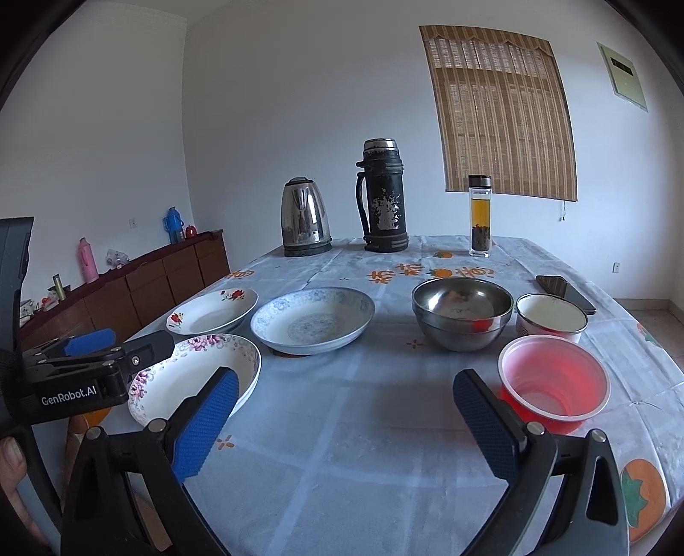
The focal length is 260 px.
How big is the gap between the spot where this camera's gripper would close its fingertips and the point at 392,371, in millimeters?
161

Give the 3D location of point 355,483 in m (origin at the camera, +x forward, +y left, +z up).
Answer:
(0.158, -0.008, -0.140)

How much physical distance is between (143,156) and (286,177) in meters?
1.56

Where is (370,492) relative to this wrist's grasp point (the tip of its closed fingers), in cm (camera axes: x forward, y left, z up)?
(2.0, -1.7, -10.6)

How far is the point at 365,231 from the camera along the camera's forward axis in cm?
77.9

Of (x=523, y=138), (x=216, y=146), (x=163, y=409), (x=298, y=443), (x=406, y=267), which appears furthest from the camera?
(x=216, y=146)

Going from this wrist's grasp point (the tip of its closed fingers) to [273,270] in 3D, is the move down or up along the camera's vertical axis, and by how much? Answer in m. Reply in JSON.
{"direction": "up", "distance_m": 0.100}

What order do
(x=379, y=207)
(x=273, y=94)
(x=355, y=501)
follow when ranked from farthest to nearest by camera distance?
(x=273, y=94), (x=379, y=207), (x=355, y=501)

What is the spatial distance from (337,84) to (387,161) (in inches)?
63.70

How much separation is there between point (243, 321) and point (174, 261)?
6.535ft

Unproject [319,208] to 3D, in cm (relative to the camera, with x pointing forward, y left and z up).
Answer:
(79.7, 7.9, 26.9)

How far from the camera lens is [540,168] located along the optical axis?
1427 mm

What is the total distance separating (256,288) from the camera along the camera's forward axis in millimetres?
573

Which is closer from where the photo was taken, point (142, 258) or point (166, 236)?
point (142, 258)

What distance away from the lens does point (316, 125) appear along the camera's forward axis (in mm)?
1789

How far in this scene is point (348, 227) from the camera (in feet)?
6.82

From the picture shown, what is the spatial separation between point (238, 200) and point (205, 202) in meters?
0.48

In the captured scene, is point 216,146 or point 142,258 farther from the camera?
point 216,146

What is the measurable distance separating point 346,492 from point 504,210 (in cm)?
210.3

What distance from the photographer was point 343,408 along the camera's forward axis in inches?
9.22

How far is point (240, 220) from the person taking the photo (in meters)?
2.35

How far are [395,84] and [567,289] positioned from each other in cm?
192.8

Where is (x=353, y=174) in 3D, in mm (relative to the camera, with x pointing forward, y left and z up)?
(1885, -66, 925)

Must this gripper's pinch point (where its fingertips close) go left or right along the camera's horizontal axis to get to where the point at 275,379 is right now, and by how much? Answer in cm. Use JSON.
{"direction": "left", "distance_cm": 8.0}

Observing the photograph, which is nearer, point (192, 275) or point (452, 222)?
point (452, 222)

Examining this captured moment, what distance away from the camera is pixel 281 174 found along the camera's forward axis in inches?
80.40

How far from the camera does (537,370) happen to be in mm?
201
